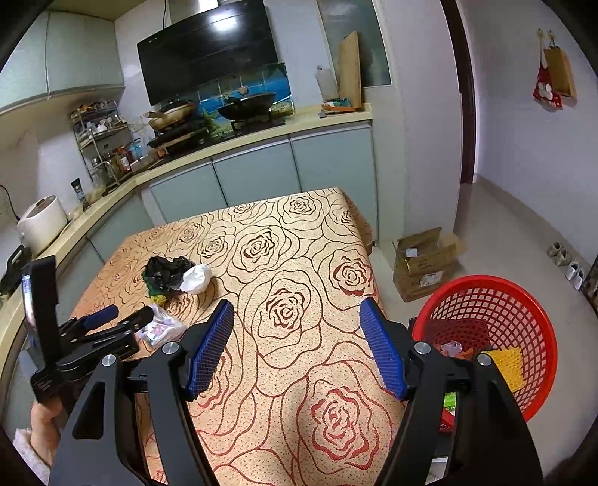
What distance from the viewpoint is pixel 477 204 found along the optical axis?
1.44 m

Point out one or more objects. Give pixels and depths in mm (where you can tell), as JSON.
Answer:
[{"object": "cardboard box", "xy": [426, 261], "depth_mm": 857}, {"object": "rice cooker", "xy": [40, 224]}, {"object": "red basket", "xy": [493, 336]}, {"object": "pack", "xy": [161, 329], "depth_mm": 237}]

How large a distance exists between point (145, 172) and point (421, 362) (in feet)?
4.11

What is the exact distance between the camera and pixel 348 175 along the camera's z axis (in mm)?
1045

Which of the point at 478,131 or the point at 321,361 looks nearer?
the point at 321,361

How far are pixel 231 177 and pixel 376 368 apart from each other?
985mm

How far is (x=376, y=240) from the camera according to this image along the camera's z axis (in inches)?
51.23

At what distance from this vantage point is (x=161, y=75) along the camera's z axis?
0.94 meters

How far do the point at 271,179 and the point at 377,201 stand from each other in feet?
1.82

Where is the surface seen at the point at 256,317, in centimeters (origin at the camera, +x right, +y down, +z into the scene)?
(-4.9, 8.6, 26.5)

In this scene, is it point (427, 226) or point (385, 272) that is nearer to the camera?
point (427, 226)

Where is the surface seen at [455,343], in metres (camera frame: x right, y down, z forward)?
(0.240, 0.149, 0.266)

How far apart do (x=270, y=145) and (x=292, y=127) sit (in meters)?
0.12

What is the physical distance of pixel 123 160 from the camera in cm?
105.4

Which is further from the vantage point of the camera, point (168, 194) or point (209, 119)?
point (209, 119)

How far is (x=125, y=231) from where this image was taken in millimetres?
821

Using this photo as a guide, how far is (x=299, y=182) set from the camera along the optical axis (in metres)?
1.04

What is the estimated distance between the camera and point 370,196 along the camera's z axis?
1.12 metres
